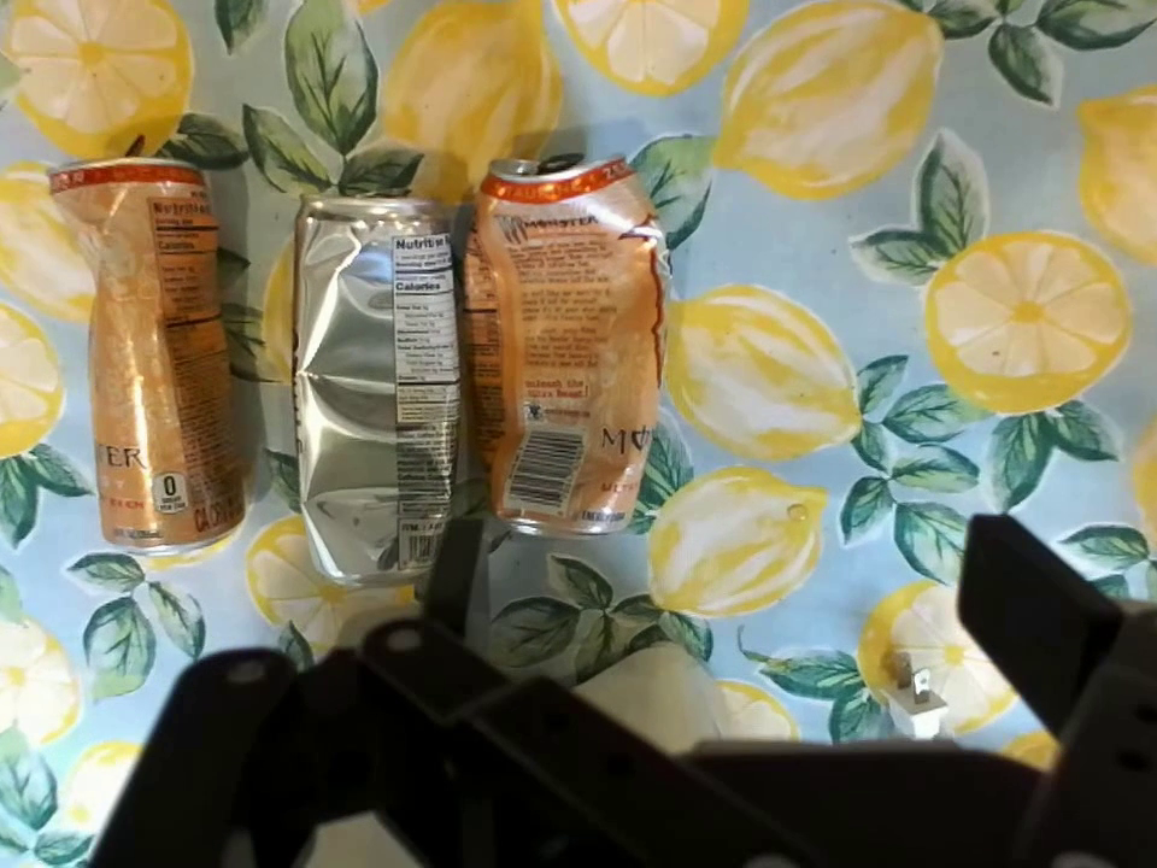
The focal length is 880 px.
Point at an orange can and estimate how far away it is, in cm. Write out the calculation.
Position in the image: (163, 349)
Opposite edges: (127, 158), (184, 546)
Apparent span = √((184 - 127)² + (546 - 158)²) = 392 px
Actual span ≈ 15.2 cm
Distance = focal length × actual span / apparent span = 880 × 15.2 / 392 = 34.1 cm
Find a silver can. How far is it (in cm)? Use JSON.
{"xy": [375, 387], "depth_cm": 34.6}
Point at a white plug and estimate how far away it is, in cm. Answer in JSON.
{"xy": [916, 707], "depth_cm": 39.1}
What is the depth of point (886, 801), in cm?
8.8
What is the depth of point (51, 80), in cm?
36.8
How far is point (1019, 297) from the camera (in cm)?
36.0
